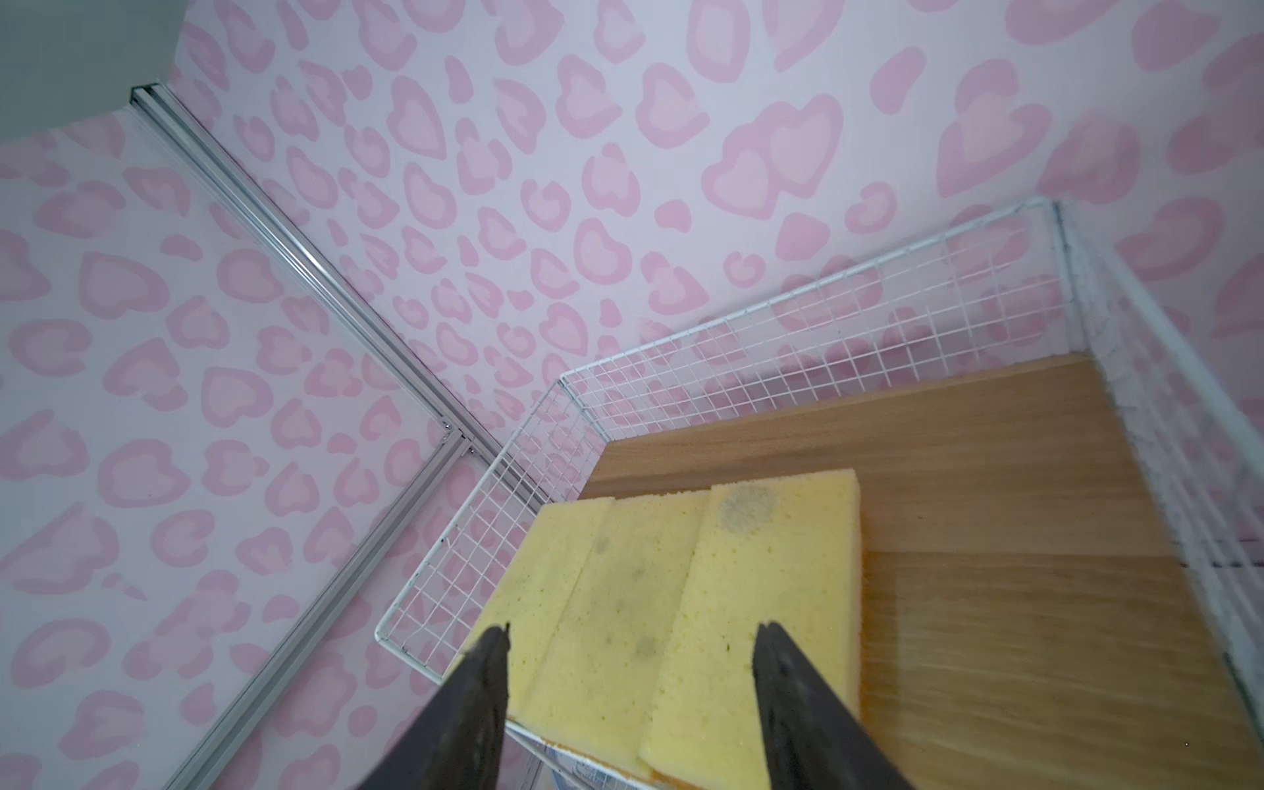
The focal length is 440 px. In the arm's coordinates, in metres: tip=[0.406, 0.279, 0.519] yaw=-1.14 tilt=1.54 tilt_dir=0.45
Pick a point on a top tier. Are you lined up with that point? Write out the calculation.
Top tier: pixel (1025, 548)
Where the gripper would land if lowered straight down: below the picture
Error right in the picture ≈ 0.097 m
Error up in the picture ≈ 0.051 m
Picture right, in the arm's axes = (cos(yaw), sin(yaw)) = (cos(-1.14), sin(-1.14)) = (0.418, -0.909)
Picture up, in the arm's axes = (-sin(yaw), cos(yaw)) = (0.909, 0.418)
Move = error right × picture right + error up × picture up = 0.097 × (0.418, -0.909) + 0.051 × (0.909, 0.418) = (0.087, -0.067) m
New position = tip + move = (0.406, 0.279) + (0.087, -0.067) = (0.493, 0.212) m
Distance to move = √(0.087² + (-0.067)²) = 0.110 m
Lined up (within 0.02 m)? 0.110 ≥ 0.02, so no
